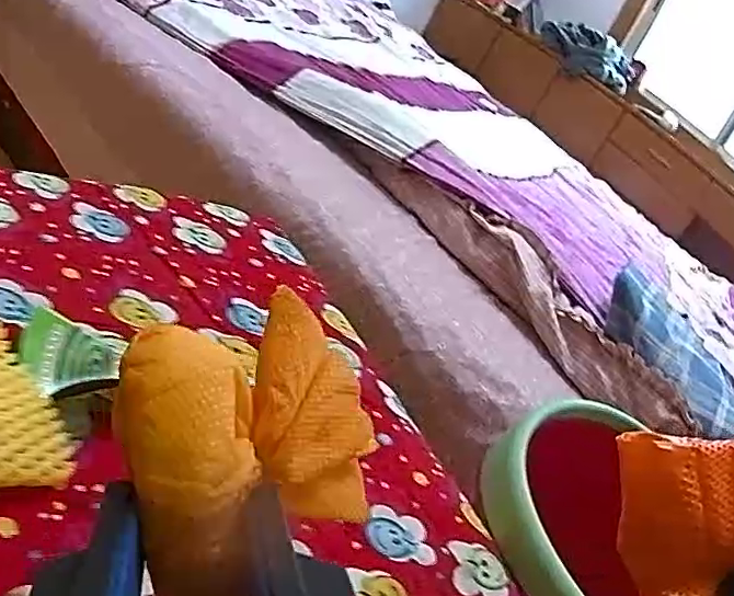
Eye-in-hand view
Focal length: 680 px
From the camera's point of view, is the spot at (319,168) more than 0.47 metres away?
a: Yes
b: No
a
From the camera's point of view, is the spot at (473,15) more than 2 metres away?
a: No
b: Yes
b
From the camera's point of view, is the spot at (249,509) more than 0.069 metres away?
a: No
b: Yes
b
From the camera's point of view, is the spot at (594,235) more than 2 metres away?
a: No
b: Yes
a
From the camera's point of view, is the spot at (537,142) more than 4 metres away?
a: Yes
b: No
b
